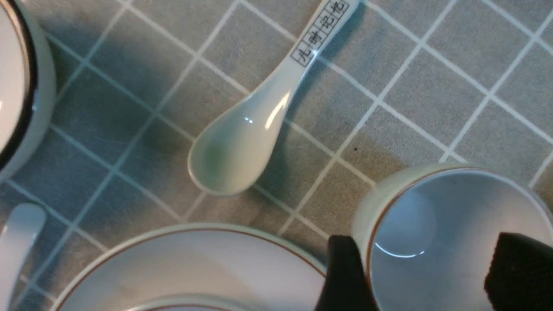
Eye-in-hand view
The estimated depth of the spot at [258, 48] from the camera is 8.1 inches.
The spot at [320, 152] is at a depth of 8.2 inches.
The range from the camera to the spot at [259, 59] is 8.1 inches.
